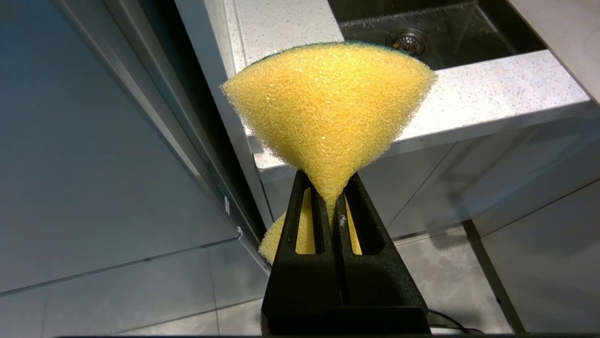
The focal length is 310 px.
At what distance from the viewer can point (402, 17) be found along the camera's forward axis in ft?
2.773

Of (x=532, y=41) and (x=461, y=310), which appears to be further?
(x=461, y=310)

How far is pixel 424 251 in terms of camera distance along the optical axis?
0.983 metres

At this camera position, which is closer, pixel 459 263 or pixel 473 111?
pixel 473 111

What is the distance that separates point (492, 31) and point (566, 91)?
1.584 ft

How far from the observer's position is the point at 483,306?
35.82 inches

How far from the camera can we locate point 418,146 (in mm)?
419

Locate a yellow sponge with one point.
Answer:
(328, 108)

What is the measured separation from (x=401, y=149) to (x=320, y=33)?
0.228 meters

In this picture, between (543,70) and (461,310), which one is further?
(461,310)

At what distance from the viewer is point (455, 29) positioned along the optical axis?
819 millimetres

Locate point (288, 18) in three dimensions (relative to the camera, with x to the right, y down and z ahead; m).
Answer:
(-0.021, -0.254, 0.499)

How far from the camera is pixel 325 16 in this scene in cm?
50.0

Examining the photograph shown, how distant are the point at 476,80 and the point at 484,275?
76.4 centimetres

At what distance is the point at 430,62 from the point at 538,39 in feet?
1.012

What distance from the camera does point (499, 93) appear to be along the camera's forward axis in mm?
425

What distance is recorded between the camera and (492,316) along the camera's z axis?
2.950 feet

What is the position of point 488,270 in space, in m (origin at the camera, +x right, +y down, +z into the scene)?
(0.595, 0.311, 0.965)
